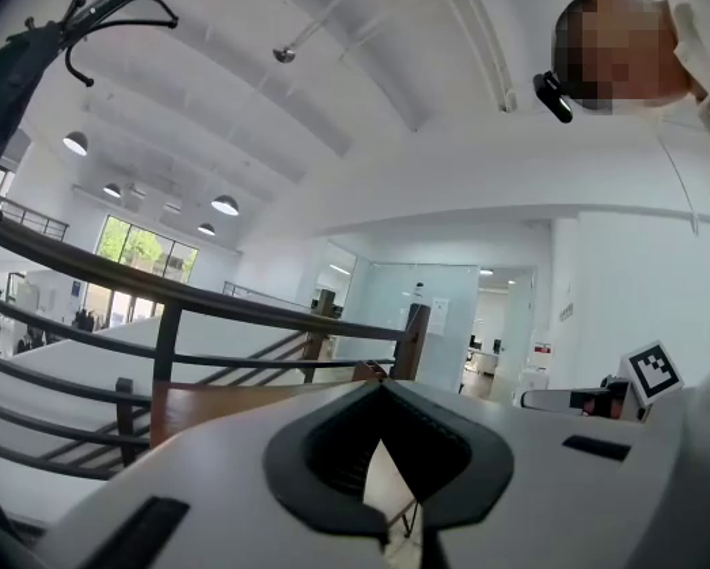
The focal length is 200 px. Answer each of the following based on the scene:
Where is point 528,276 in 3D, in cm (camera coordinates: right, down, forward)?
(292.4, -11.7, 275.3)

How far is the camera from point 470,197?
1569 mm

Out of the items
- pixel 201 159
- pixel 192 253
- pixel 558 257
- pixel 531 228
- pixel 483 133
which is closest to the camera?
pixel 483 133

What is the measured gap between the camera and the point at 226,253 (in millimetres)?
5976

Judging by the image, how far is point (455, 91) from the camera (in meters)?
1.612

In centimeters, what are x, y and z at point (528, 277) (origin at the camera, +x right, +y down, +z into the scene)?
(292.2, -9.3, 275.2)

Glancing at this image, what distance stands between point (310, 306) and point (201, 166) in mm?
4242

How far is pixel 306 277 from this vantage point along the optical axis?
144.11 inches

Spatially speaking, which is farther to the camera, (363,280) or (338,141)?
(363,280)

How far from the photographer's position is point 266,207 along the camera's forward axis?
17.171 ft

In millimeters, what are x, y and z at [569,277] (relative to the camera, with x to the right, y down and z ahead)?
(2053, -46, 1362)

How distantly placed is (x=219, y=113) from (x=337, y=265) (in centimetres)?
404.6

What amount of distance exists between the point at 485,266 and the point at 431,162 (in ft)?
6.842

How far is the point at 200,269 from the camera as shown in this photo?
5.570 meters

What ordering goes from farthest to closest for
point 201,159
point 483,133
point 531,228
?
point 201,159 > point 531,228 > point 483,133

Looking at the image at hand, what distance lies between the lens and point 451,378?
121.96 inches

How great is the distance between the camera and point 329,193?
10.648 ft

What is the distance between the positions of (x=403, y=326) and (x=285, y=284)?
7.983 feet

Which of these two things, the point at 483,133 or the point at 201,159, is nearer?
the point at 483,133

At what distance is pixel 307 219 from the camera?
3.499 meters

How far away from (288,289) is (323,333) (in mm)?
2943

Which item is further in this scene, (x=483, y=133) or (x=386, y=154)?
(x=386, y=154)

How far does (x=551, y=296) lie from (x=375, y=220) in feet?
8.847
